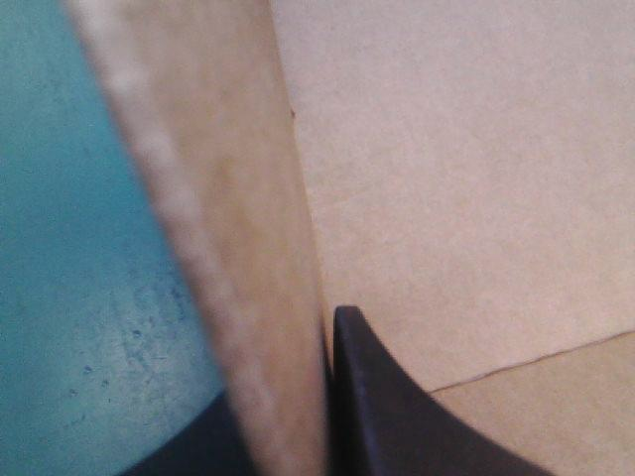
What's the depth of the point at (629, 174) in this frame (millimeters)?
221 millimeters from the camera.
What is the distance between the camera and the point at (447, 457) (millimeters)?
Estimated at 60 millimeters.
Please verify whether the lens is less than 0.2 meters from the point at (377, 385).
Yes.
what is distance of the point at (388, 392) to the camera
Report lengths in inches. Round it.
3 inches.
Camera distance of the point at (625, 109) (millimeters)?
Looks like 220 millimeters.
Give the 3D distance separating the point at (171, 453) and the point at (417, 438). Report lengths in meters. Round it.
Just about 0.03 meters.
